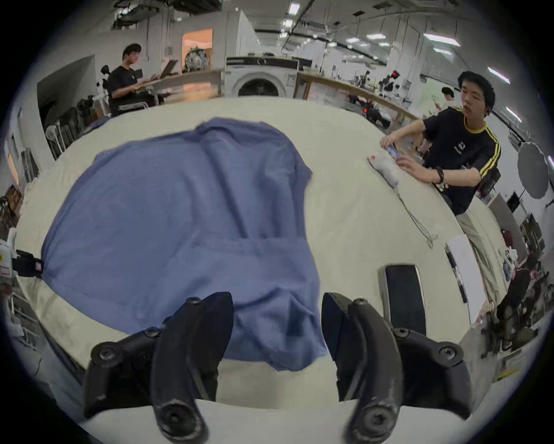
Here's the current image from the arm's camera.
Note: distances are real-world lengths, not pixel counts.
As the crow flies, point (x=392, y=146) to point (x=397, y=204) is three hundred eighty millimetres.
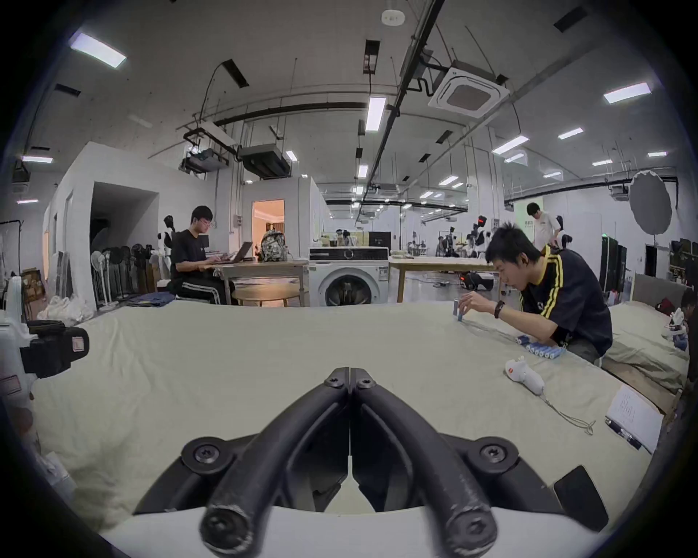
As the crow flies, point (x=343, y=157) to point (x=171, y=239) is seven thousand five hundred fourteen millimetres.
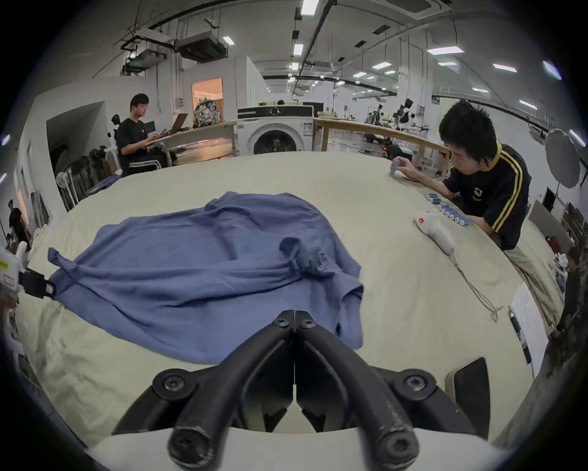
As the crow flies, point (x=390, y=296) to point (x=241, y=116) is one thousand four hundred twenty-one millimetres.
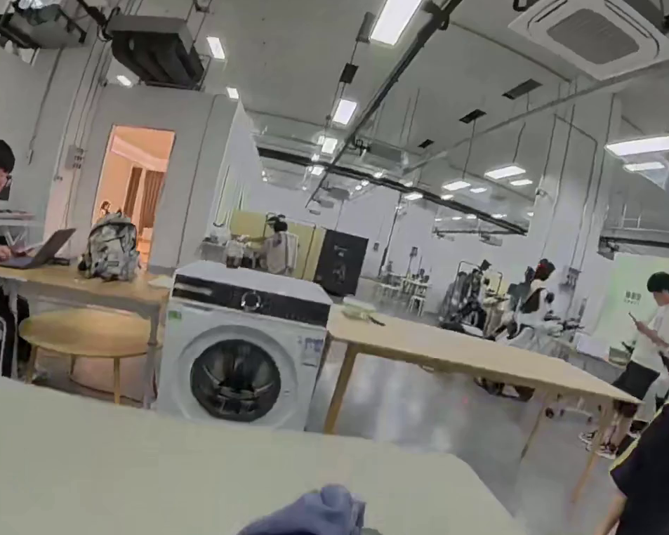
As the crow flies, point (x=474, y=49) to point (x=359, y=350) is six thousand eight hundred forty-two millimetres.
